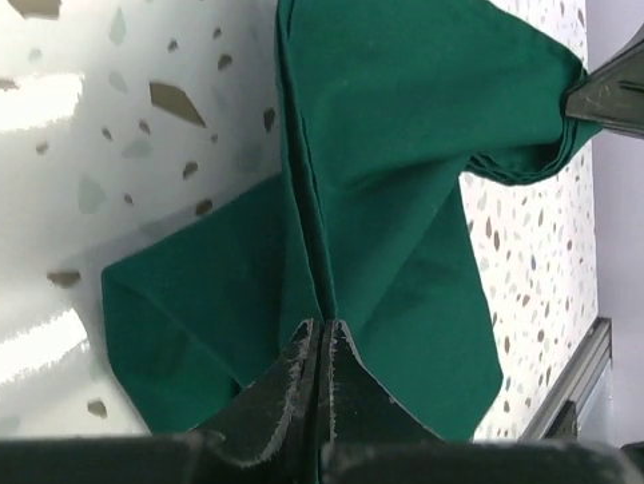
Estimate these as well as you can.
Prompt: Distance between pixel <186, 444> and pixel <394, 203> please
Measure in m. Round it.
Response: About 0.24 m

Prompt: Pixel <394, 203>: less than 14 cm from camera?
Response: No

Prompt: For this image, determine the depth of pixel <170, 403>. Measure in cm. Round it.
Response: About 24 cm

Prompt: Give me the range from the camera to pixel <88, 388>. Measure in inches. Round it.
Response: About 9 in

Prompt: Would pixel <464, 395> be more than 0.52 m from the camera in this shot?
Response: No

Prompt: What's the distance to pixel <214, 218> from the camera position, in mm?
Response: About 261 mm

